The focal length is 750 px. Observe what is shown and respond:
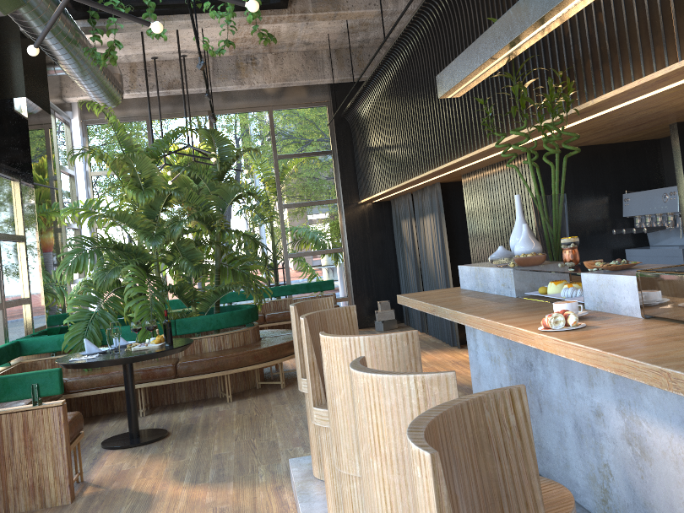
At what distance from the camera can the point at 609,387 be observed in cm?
298

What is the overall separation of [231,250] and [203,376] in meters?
5.00

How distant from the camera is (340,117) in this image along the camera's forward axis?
12.2 m

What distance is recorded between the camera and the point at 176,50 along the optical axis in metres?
10.7

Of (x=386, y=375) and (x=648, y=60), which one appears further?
(x=648, y=60)

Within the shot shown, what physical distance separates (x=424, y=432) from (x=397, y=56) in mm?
7415

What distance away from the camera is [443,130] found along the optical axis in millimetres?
6944

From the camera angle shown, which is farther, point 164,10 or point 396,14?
point 396,14

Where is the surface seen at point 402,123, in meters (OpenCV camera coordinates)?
(0.70, -1.55, 8.64)

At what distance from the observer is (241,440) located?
19.6ft

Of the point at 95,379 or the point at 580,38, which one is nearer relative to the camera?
the point at 580,38

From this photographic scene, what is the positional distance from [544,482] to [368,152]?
9.19 metres

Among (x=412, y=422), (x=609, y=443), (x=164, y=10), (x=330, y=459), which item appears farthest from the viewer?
(x=164, y=10)

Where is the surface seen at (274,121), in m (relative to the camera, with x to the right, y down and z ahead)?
(-1.11, -2.22, 12.31)

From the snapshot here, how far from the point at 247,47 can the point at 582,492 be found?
899 centimetres

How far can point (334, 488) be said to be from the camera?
3445 millimetres

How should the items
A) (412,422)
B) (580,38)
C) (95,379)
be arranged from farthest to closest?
(95,379) → (580,38) → (412,422)

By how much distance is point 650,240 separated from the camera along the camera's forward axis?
6.22 m

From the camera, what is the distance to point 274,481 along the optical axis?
4.84 m

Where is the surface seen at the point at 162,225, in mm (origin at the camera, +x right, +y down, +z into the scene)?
(-2088, -367, 8875)

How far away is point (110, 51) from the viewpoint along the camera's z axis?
280 inches

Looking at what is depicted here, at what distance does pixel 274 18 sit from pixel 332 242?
4.96 m

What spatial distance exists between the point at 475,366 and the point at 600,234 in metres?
2.25
